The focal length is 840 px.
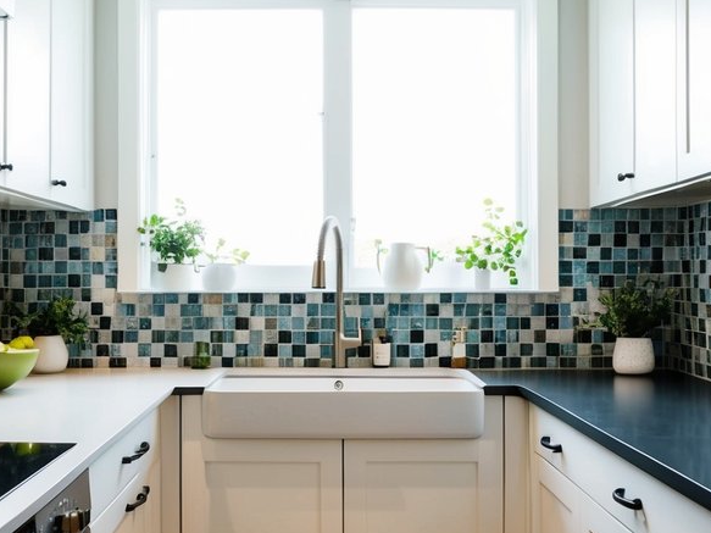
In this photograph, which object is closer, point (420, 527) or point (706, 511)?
point (706, 511)

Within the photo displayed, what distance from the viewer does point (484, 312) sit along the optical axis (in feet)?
9.51

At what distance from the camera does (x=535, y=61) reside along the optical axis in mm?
2950

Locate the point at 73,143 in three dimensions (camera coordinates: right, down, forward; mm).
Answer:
(-901, -392, 2669)

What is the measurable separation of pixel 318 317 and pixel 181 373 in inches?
19.8

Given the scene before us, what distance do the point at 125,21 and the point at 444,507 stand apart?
194 centimetres

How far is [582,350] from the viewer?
2902mm

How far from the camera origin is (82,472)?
5.14ft

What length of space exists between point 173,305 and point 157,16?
1058mm

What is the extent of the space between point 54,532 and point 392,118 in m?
2.04

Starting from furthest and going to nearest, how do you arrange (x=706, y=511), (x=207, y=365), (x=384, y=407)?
(x=207, y=365)
(x=384, y=407)
(x=706, y=511)

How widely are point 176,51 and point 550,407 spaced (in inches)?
73.1

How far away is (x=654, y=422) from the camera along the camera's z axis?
1857 millimetres

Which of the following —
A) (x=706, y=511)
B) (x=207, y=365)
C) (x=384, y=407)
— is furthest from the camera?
(x=207, y=365)

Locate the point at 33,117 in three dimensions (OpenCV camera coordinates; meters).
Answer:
(-0.88, -0.41, 2.29)

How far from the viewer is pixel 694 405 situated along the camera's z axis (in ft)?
6.90

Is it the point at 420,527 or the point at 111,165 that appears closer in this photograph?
the point at 420,527

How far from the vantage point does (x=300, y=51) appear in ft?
10.0

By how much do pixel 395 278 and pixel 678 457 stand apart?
1.51 meters

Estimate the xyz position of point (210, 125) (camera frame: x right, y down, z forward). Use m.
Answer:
(-0.53, -0.51, 3.06)

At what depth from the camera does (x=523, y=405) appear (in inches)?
95.6

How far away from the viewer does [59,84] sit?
2513 millimetres

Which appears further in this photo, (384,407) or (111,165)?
(111,165)
